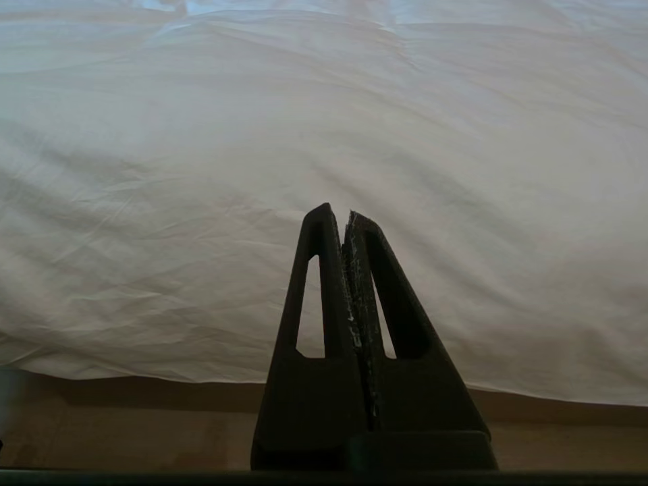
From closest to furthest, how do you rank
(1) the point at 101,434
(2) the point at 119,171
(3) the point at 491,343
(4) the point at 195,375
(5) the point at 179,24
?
(2) the point at 119,171
(3) the point at 491,343
(4) the point at 195,375
(5) the point at 179,24
(1) the point at 101,434

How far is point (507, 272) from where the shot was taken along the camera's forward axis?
1.239 feet

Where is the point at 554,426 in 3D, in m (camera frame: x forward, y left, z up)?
(0.820, -0.428, -0.343)

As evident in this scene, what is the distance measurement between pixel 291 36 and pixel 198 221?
289 millimetres

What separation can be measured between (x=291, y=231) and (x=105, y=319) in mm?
192

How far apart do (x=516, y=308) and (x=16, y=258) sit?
43.9cm

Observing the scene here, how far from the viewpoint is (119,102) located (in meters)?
0.400

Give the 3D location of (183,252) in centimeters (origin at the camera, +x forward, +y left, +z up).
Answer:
(37.3, 12.1, -0.9)

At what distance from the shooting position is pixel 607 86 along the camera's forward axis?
48.6 cm

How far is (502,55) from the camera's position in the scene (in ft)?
1.738

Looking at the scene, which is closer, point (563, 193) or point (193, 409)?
point (563, 193)

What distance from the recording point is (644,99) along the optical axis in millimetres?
473

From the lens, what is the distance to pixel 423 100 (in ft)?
1.421

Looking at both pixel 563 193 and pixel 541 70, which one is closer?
pixel 563 193

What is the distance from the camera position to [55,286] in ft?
1.261

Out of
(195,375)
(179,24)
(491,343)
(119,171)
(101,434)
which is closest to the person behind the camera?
(119,171)

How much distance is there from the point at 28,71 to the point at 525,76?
1.708 ft

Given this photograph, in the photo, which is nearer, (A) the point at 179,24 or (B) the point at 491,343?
(B) the point at 491,343

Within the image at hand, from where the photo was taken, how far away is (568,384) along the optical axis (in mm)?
443

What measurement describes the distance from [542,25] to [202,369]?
0.691 meters

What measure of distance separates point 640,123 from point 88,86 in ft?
1.775

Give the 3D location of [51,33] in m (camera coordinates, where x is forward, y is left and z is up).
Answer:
(0.493, 0.315, 0.242)

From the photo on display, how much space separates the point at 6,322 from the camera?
1.277 ft
